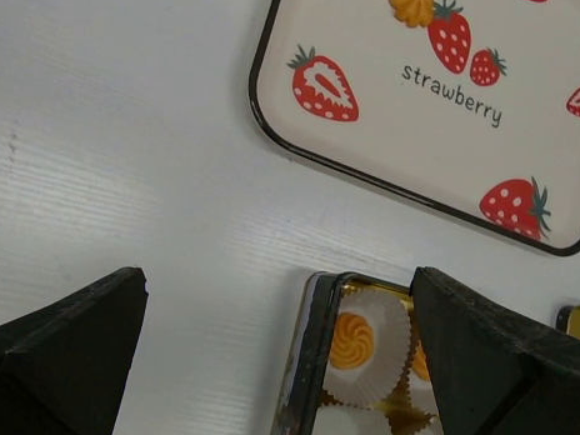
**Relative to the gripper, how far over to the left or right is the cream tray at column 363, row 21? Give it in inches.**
Right: 2.3 inches.

